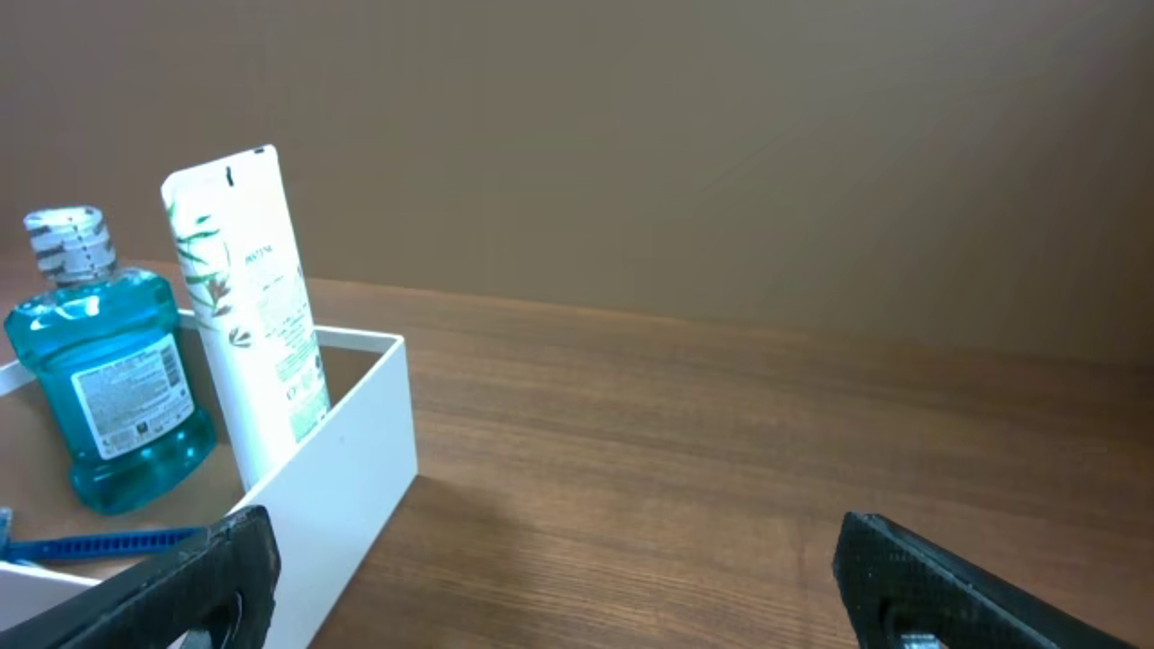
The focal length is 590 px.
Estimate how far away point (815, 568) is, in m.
0.327
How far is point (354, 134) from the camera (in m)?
0.603
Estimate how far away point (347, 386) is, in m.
0.363
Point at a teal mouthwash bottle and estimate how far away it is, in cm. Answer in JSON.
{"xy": [91, 330], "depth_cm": 30.4}
